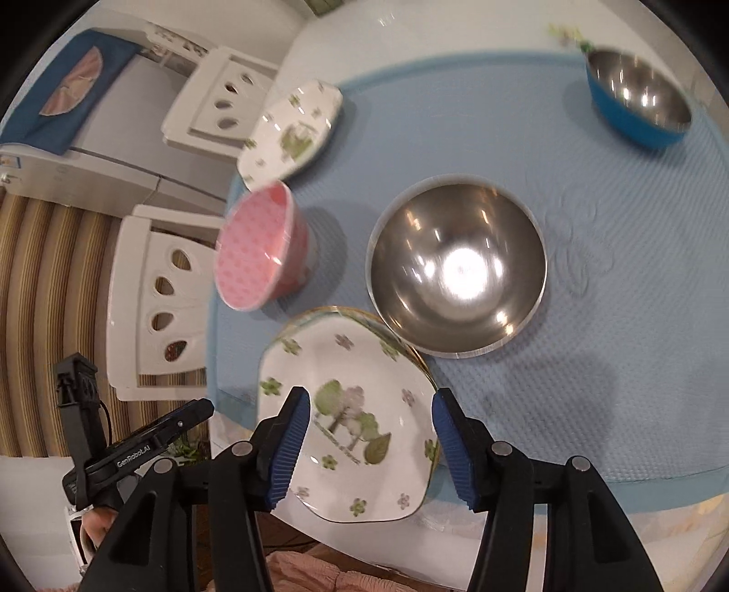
[request] Please tell me the depth of the tabletop at (456,538) as seen from the camera. Reply in plain English.
[reply] Around 21.7 cm.
[request] At what distance from the camera does the spot at (237,124) appear? Reply in plain English.
[reply] That's 46.7 cm.
[request] camera to the spot at (478,206) distance pls
Reply in plain English.
[reply] About 19.0 cm from the camera.
[request] How far do you reckon the tabletop at (456,538) is from the spot at (432,448)? Reply in plain English.
[reply] Around 13.5 cm, point to point.
[request] Estimate depth: the spot at (432,448). Reply in plain English.
[reply] Roughly 20.2 cm from the viewpoint.
[request] Would you say the spot at (495,196) lies more than 9.5 cm from where the camera is? True or false?
[reply] True
